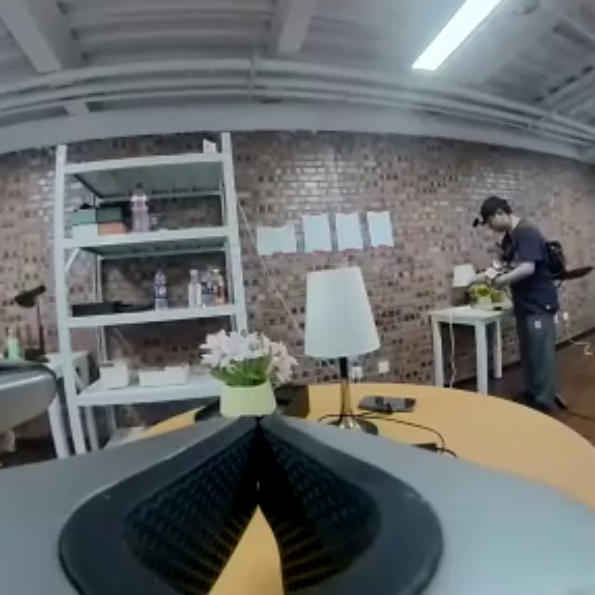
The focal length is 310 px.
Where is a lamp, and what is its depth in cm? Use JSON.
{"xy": [341, 322], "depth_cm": 58.1}
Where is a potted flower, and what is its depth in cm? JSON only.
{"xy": [243, 361], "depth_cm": 67.0}
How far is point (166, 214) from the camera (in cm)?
221.0
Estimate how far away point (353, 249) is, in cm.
238.6
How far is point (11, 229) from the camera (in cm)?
203.3
